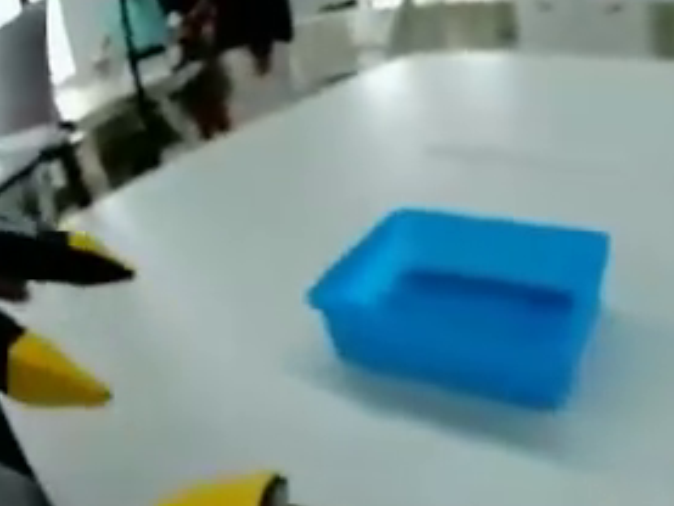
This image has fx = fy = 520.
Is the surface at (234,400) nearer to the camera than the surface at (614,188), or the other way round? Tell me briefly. Going with the surface at (234,400).
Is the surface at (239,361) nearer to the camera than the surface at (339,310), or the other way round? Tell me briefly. Going with the surface at (339,310).
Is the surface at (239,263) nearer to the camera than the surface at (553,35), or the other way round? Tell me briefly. Going with the surface at (239,263).
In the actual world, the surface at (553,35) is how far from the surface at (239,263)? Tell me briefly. That's roughly 99.0 inches.
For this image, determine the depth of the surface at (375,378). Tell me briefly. Roughly 12.9 inches from the viewpoint.
